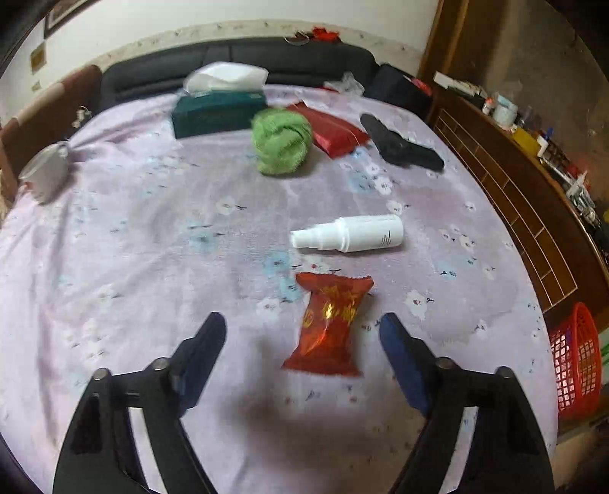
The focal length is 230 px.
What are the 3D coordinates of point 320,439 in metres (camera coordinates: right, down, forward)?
(0.011, 0.121, 0.116)

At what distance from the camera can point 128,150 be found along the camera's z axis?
26.3cm

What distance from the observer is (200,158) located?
26.2 centimetres

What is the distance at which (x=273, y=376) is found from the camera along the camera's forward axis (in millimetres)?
138

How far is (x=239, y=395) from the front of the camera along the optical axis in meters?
0.127

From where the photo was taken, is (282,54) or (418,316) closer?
(418,316)

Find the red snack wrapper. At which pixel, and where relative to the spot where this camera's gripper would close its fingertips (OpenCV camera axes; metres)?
(329, 323), offset (0.015, 0.006, 0.000)

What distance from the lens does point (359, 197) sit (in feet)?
0.821

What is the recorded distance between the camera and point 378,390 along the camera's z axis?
0.139m

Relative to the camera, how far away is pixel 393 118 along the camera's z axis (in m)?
0.426

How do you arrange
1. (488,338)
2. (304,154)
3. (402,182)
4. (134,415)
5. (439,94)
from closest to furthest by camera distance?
(134,415)
(488,338)
(304,154)
(402,182)
(439,94)

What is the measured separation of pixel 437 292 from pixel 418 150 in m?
0.242

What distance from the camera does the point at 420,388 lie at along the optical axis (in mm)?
65

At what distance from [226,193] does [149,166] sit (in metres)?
0.137

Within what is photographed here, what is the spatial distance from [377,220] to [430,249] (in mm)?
79

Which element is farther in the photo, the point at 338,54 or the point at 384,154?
the point at 338,54

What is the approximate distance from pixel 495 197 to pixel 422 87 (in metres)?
0.737

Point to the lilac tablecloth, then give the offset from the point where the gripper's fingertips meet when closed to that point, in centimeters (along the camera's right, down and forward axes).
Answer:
[152, 243], offset (-13.8, -4.3, 5.2)

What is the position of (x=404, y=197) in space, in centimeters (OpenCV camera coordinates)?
(12.1, -6.6, 25.7)

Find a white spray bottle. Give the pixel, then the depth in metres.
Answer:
(350, 234), 0.185 metres
